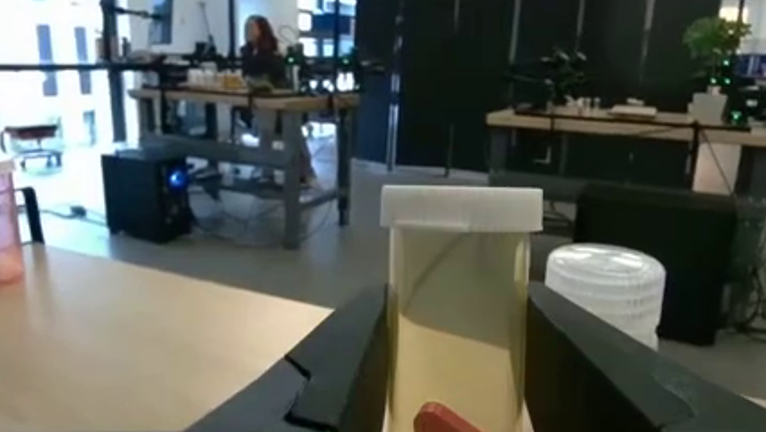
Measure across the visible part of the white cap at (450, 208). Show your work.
Actual size ≈ 2.8 cm
Endpoints: (381, 207), (541, 210)
Size in the image = √((541 − 381)² + (210 − 207)²) = 160 px
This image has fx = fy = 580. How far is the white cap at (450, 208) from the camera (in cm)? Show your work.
Distance = focal length × actual size / size in the image = 580 × 2.8 / 160 = 10.2 cm
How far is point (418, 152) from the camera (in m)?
4.728
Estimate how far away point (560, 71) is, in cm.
316.4
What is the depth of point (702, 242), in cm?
228.8
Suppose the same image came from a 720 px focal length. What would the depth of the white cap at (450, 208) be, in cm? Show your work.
Distance = focal length × actual size / size in the image = 720 × 2.8 / 160 = 12.6 cm
